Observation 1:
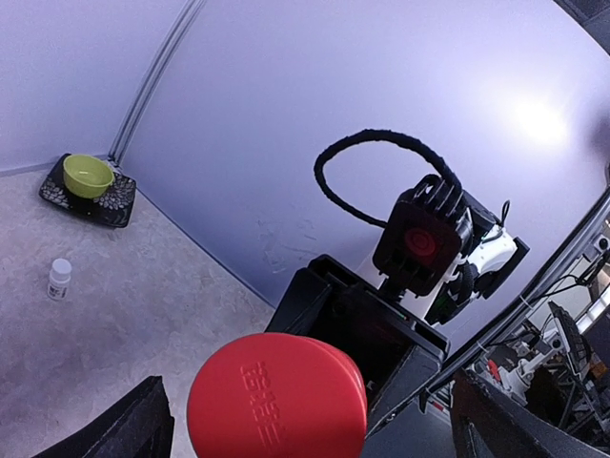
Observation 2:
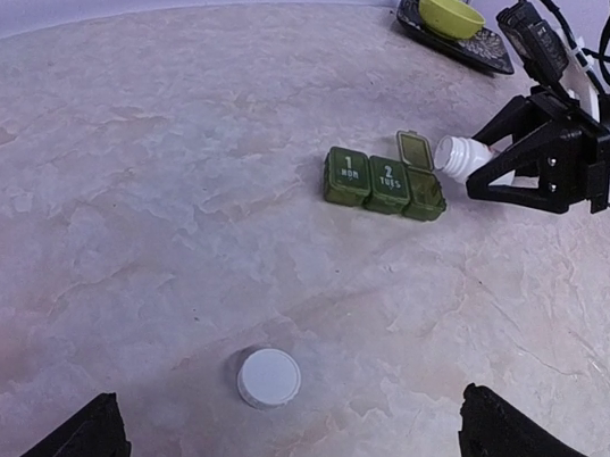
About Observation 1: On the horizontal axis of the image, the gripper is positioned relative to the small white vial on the right.
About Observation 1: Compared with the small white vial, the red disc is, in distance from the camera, closer.
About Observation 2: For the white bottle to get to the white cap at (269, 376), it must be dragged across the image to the left.
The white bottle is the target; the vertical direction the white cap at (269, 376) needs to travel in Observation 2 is up.
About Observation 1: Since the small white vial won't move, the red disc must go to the left in the image to meet it.
